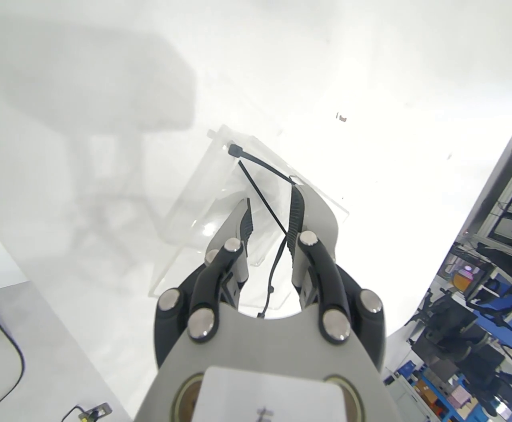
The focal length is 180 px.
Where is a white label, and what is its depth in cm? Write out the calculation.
Pixel: (230, 395)
Edge pixels: (199, 394), (342, 394)
Apparent span = 342 - 199 = 143 px
Physical span: about 3.4 cm
Distance = focal length * physical span / apparent span = 180 * 3.4 / 143 = 4.3 cm
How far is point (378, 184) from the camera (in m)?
0.197
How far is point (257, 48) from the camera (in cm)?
10.2
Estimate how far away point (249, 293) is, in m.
0.182
